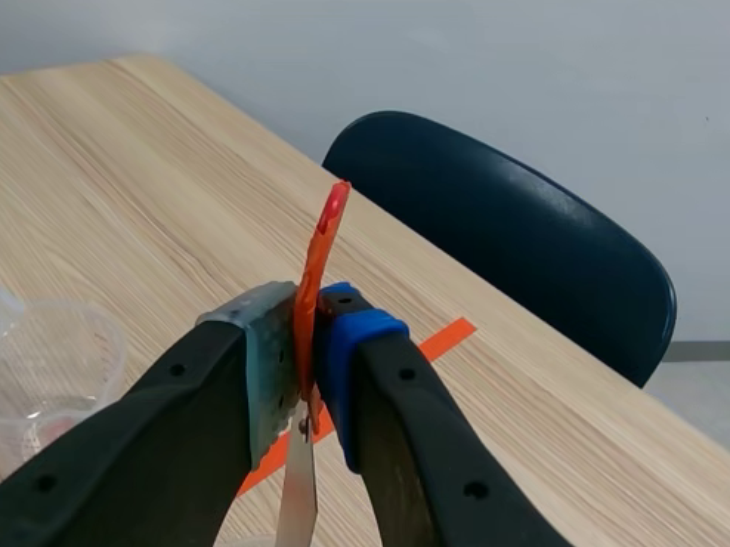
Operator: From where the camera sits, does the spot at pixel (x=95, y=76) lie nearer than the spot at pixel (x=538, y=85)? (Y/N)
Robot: Y
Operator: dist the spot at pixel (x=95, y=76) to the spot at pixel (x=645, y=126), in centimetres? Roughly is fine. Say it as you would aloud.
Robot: Ninety-four centimetres
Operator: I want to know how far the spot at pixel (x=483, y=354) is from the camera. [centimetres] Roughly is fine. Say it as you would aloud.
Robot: Fifty-one centimetres
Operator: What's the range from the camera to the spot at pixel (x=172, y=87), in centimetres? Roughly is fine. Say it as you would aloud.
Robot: Eighty centimetres
